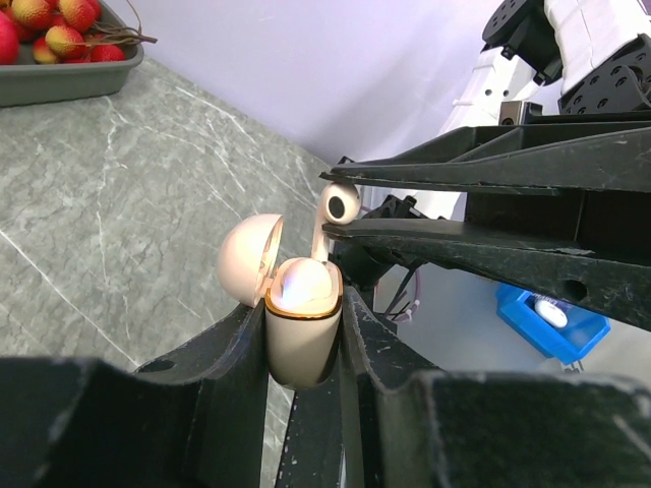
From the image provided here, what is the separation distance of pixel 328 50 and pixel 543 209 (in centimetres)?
58.4

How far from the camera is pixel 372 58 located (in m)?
0.643

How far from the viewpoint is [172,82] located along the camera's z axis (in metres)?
0.637

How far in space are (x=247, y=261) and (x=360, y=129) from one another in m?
0.664

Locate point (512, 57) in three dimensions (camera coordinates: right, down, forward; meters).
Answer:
(0.198, -0.199, 0.416)

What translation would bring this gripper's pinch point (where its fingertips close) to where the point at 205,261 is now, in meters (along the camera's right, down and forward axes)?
(-0.129, 0.000, 0.306)

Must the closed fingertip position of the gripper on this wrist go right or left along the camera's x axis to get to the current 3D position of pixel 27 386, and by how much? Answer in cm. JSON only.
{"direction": "left", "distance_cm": 1.9}

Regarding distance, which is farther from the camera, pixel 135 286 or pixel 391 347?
pixel 135 286

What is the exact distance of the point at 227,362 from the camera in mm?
79

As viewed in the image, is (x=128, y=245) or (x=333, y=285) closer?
(x=333, y=285)

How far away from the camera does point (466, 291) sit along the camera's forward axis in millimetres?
704

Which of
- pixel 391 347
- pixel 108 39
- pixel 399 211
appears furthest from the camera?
pixel 108 39

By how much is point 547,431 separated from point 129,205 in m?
0.483

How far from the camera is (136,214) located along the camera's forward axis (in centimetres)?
44.6

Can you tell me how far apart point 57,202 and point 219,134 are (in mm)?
273

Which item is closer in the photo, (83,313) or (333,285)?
(333,285)

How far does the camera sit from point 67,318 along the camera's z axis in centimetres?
34.2

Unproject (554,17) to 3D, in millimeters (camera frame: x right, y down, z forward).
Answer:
(208, -206, 355)

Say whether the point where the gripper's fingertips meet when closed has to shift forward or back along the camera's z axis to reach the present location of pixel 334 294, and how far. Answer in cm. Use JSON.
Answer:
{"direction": "back", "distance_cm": 3.2}

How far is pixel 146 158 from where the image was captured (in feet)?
1.665

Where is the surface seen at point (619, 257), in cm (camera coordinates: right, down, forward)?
(9.1, 0.3, 12.2)

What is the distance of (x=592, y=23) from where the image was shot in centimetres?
30.0

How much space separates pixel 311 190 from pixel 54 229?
0.370 m

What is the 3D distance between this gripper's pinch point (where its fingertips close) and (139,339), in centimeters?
27.8

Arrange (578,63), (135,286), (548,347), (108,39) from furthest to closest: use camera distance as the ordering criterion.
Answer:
1. (548,347)
2. (108,39)
3. (135,286)
4. (578,63)

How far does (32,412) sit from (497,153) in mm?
152

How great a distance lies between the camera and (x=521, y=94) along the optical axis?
42.7 centimetres
